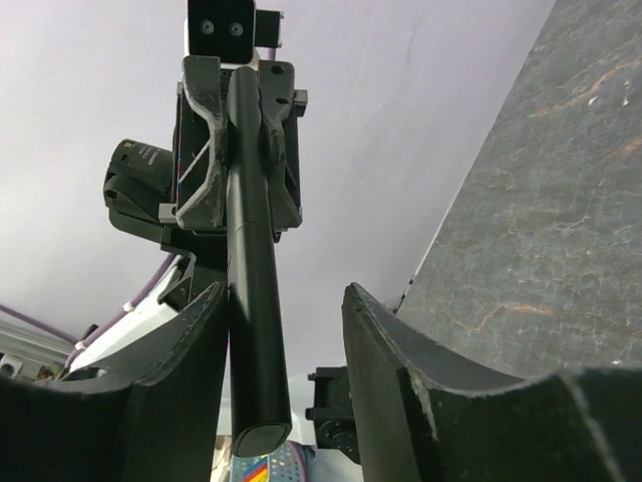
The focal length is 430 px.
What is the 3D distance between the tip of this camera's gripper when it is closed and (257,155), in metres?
0.051

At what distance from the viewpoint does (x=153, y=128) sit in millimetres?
676

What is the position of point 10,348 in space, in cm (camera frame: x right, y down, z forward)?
(-54.3, 18.9, 71.5)

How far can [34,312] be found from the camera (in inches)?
28.71

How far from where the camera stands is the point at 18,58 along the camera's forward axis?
0.622 m

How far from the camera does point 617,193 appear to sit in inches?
16.12

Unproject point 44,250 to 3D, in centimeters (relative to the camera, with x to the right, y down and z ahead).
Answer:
(-47.1, 1.6, 70.3)

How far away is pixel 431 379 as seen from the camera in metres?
0.070

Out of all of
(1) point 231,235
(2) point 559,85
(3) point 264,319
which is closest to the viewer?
(3) point 264,319

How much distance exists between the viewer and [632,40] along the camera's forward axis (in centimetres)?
46.6

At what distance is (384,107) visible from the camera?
717 millimetres

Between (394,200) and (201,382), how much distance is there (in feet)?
2.251

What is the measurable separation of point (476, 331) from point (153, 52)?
23.74 inches

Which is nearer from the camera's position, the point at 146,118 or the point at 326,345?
the point at 146,118

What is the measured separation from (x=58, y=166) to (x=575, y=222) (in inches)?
28.32

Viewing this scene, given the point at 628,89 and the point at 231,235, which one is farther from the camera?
the point at 628,89

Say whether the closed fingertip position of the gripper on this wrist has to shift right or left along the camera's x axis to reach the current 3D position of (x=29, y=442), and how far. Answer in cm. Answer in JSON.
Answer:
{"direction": "left", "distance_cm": 1.6}

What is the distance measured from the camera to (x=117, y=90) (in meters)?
0.654

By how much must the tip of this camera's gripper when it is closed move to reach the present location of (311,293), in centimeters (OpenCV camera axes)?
(-0.6, 7.8, 63.9)

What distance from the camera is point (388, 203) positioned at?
76.1cm

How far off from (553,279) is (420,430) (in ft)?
1.414

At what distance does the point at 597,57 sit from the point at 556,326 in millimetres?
313

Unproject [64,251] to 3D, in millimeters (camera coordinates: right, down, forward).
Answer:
(-437, 18, 708)

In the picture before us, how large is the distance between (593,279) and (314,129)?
0.456 metres

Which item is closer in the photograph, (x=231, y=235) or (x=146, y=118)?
(x=231, y=235)

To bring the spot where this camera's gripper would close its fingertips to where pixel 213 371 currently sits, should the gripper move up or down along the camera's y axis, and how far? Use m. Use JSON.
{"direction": "down", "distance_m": 0.018}

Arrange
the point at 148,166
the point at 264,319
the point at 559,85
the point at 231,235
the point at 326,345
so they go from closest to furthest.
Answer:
the point at 264,319 → the point at 231,235 → the point at 148,166 → the point at 559,85 → the point at 326,345
